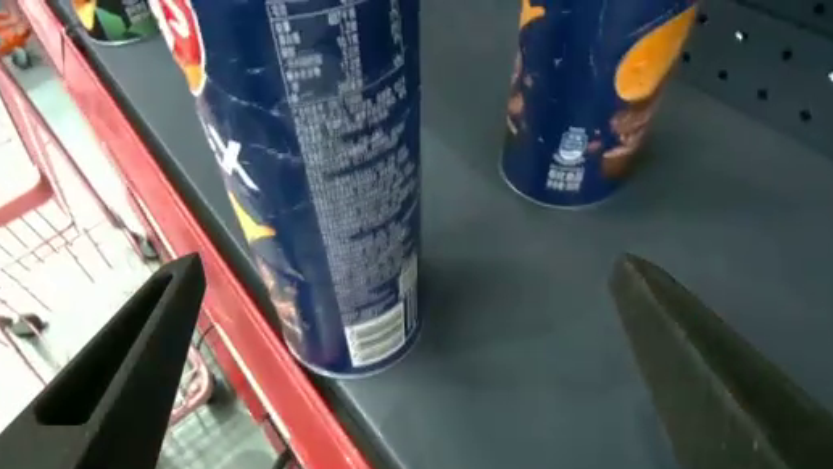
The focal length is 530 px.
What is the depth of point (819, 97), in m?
0.277
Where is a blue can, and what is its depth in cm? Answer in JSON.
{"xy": [600, 45], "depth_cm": 20.2}
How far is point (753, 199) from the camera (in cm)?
27.6
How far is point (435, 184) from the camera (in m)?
0.296
